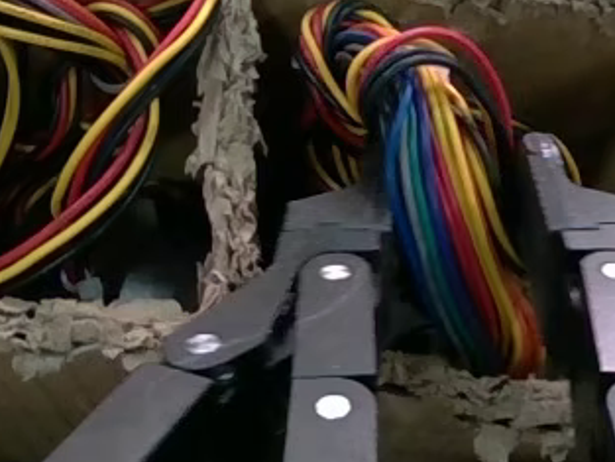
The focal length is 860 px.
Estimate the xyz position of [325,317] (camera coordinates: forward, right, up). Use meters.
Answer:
(0.103, 0.002, -0.010)

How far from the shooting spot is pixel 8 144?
7.55 inches

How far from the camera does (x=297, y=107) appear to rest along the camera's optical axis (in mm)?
191

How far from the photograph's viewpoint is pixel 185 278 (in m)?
0.168

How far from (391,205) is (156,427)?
57 mm

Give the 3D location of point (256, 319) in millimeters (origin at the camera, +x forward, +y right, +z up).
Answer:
(104, -6, -10)

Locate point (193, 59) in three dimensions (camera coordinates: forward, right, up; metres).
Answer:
(0.174, -0.023, 0.035)

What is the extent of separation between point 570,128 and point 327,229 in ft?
0.350

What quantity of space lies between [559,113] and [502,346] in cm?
8.4

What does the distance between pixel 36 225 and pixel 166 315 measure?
0.052 metres

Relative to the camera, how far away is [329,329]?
10.0cm

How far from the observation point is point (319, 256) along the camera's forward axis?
0.117m

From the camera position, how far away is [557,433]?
151 mm

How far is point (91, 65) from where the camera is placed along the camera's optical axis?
0.601 feet

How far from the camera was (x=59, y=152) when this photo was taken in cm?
19.6

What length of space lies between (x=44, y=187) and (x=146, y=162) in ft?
0.141

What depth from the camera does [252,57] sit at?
172 millimetres
